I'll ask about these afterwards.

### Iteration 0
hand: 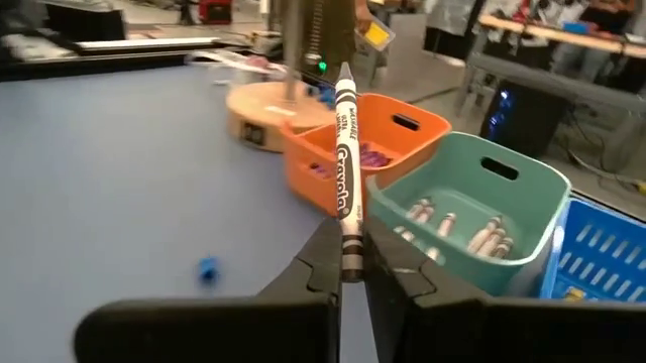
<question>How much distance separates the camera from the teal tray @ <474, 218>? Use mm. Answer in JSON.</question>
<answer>{"result_mm": 289}</answer>
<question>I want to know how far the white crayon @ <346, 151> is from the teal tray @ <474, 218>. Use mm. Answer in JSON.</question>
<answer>{"result_mm": 218}</answer>
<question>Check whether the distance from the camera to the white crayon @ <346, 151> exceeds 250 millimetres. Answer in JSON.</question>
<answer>{"result": false}</answer>
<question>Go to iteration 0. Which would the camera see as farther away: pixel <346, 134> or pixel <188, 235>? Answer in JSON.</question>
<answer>{"result": "pixel <188, 235>"}</answer>

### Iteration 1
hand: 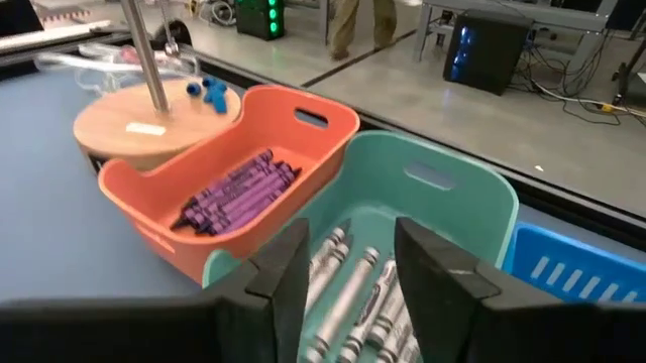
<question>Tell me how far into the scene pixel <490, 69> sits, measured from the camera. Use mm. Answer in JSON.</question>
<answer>{"result_mm": 2368}</answer>
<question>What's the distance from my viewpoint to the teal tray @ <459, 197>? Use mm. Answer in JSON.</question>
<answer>{"result_mm": 203}</answer>
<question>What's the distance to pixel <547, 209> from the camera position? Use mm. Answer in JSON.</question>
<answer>{"result_mm": 246}</answer>
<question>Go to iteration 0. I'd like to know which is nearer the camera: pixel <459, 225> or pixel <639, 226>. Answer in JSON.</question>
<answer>{"result": "pixel <639, 226>"}</answer>
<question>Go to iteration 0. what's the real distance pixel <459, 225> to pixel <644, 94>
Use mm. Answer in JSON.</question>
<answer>{"result_mm": 2825}</answer>
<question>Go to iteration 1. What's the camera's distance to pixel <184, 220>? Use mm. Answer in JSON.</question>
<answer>{"result_mm": 222}</answer>
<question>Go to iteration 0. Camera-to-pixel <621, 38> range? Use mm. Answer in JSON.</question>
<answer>{"result_mm": 2211}</answer>
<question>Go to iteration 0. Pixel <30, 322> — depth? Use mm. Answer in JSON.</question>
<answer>{"result_mm": 172}</answer>
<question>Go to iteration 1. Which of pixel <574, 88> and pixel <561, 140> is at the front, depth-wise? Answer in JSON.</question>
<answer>{"result": "pixel <561, 140>"}</answer>
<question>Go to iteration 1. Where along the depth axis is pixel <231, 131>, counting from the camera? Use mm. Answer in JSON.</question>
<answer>{"result_mm": 261}</answer>
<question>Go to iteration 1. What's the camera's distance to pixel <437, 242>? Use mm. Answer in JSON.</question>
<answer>{"result_mm": 82}</answer>
